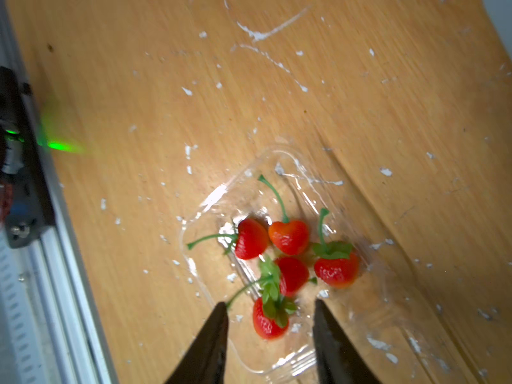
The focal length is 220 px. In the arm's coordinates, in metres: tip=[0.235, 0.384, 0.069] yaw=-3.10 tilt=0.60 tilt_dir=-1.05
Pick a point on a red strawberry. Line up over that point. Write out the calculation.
Red strawberry: pixel (293, 269)
Spot straight below the gripper: (286, 277)
Gap right in the picture ≈ 0.004 m
Gap up in the picture ≈ 0.005 m
Picture right, in the arm's axes = (cos(yaw), sin(yaw)) = (cos(-3.10), sin(-3.10)) = (-0.999, -0.042)
Picture up, in the arm's axes = (-sin(yaw), cos(yaw)) = (0.042, -0.999)
Move = gap right · picture right + gap up · picture up = 0.004 · (-0.999, -0.042) + 0.005 · (0.042, -0.999) = (-0.004, -0.005) m
Target = tip + move = (0.235, 0.384) + (-0.004, -0.005) = (0.231, 0.379) m
Distance to move = √((-0.004)² + (-0.005)²) = 0.006 m
Lined up before moving (within 0.02 m)? 0.006 < 0.02, so yes
